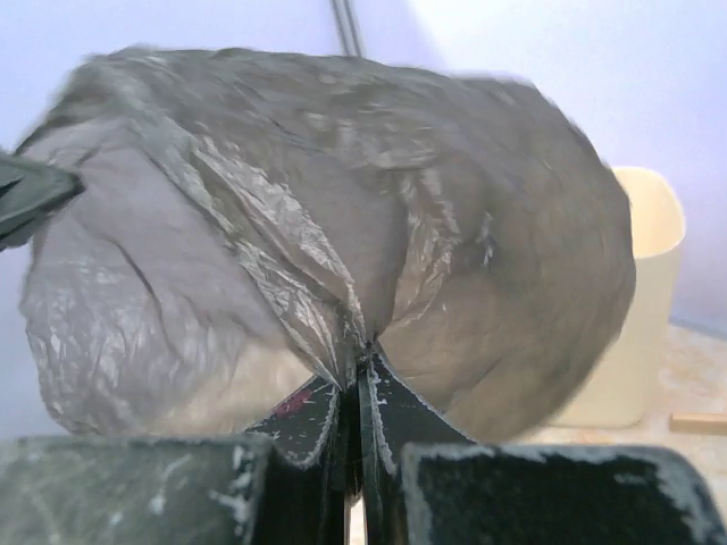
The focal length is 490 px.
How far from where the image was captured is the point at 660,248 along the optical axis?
540 millimetres

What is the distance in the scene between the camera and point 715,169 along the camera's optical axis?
595mm

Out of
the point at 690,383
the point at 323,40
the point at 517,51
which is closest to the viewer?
the point at 690,383

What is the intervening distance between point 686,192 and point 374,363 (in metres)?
0.68

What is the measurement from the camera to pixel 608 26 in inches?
23.95

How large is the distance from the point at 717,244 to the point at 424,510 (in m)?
0.77

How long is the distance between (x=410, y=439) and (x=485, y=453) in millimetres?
43

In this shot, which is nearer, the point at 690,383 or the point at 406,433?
the point at 406,433

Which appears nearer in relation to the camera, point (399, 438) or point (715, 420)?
point (399, 438)

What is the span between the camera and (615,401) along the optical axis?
0.56m

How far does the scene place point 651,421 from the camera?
0.59m

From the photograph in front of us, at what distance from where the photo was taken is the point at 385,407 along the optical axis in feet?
0.29

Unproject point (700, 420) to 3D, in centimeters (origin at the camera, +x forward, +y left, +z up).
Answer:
(55.6, -39.0, -17.2)

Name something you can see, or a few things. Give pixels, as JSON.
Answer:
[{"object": "bag", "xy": [343, 227]}]

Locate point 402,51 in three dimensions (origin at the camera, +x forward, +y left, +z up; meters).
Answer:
(0.873, -0.070, 0.393)

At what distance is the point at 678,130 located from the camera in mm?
605

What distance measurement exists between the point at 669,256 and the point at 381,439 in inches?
18.24

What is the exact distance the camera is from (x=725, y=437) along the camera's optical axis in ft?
1.80
